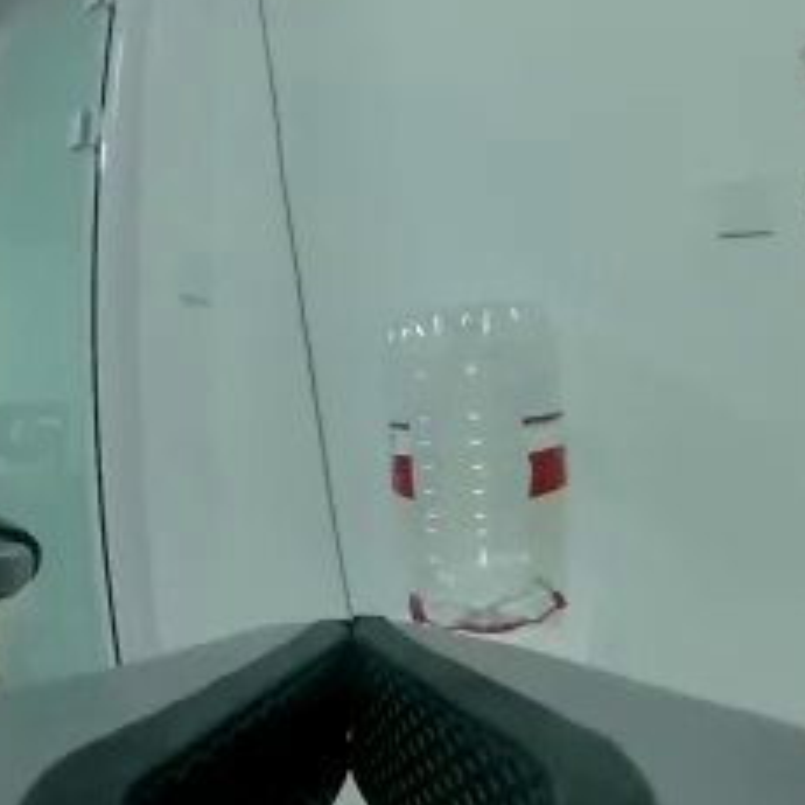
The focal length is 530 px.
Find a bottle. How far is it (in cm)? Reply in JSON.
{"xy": [477, 467], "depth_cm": 64.1}
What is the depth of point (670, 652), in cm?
71.6
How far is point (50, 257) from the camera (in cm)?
101.0
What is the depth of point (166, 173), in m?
1.01
